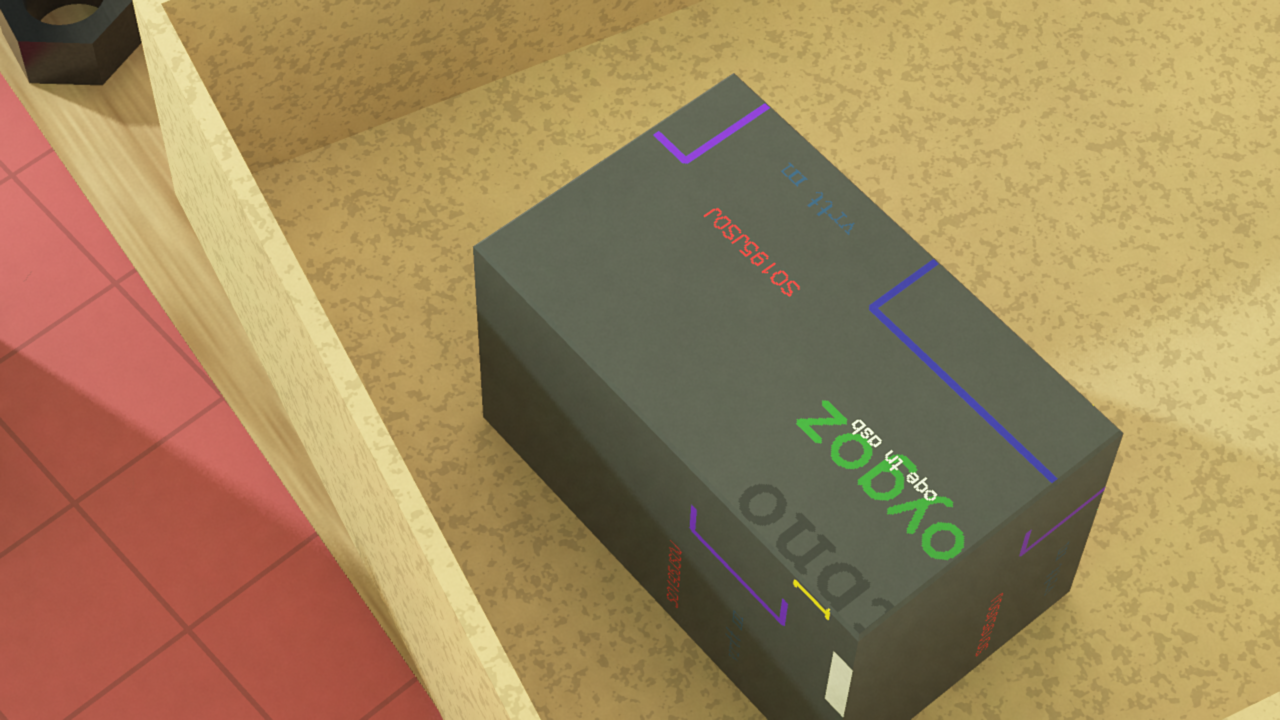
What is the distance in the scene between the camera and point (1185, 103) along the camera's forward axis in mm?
668

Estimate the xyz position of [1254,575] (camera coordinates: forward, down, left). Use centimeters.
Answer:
(59.6, 4.9, -13.8)

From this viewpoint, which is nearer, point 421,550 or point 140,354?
point 421,550

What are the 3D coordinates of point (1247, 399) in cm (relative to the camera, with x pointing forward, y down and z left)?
(62.1, 0.9, -14.3)

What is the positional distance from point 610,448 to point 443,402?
2.83 inches

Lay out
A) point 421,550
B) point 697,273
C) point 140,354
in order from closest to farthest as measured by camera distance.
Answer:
point 421,550
point 697,273
point 140,354

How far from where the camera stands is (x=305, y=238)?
2.101 feet

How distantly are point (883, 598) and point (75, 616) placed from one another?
0.623 feet

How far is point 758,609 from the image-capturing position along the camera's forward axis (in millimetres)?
541

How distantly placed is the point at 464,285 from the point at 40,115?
0.120m

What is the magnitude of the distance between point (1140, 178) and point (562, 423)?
17.3cm

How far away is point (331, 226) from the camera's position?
2.108 feet

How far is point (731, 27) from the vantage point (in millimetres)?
678

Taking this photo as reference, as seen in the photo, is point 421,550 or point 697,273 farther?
point 697,273

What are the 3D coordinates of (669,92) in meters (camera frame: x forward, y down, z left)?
(0.666, -0.067, -0.007)

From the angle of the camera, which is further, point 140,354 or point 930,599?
point 140,354

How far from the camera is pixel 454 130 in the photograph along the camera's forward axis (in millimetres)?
659

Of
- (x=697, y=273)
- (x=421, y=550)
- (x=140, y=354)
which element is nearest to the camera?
(x=421, y=550)

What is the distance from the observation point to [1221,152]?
0.660m

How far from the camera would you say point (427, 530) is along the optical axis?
1.695ft

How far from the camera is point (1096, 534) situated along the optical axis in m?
0.601

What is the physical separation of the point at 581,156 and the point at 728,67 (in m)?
0.047

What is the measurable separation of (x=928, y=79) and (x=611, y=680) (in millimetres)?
186
